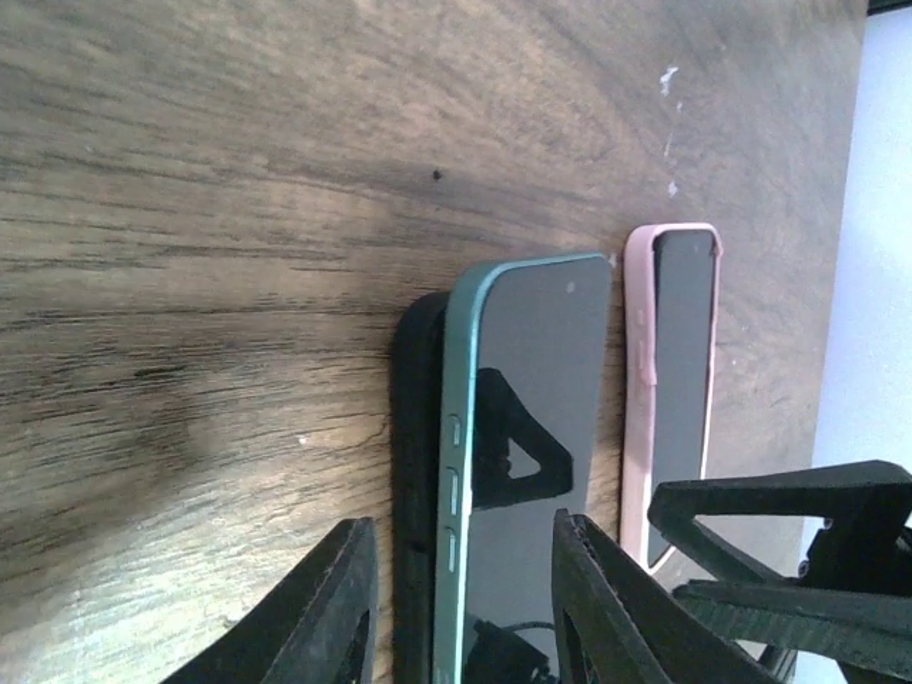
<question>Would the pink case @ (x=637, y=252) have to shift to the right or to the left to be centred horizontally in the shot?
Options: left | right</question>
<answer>left</answer>
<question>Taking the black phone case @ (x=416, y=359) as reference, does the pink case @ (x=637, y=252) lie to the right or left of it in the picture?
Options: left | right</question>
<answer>right</answer>
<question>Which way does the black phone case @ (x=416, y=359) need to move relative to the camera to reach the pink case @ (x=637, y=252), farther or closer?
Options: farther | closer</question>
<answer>farther</answer>
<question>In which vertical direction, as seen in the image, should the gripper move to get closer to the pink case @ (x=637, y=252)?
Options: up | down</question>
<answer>up</answer>
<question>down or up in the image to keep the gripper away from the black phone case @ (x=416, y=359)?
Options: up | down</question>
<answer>down</answer>
